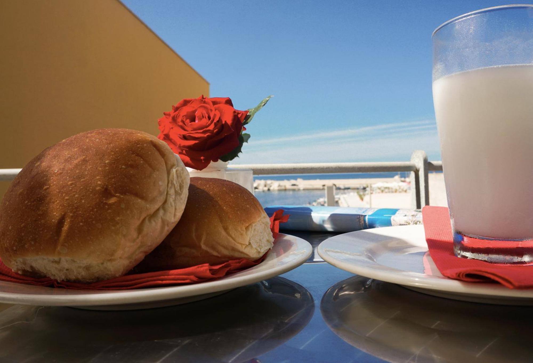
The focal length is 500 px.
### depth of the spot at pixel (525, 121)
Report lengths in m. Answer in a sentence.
Looking through the camera, the spot at pixel (525, 121) is about 0.313 m away.

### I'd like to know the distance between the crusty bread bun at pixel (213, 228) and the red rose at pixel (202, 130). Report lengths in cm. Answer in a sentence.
The 3D distance between the crusty bread bun at pixel (213, 228) and the red rose at pixel (202, 130) comes to 10.7 cm.

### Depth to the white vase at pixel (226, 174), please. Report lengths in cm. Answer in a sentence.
The white vase at pixel (226, 174) sits 42.4 cm from the camera.

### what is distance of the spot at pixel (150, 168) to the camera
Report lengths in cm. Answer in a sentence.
In this image, the depth of the spot at pixel (150, 168) is roughly 31.2 cm.

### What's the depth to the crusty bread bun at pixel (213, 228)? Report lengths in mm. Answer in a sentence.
From the viewpoint of this photo, the crusty bread bun at pixel (213, 228) is 320 mm away.

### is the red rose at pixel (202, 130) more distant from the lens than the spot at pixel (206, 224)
Yes

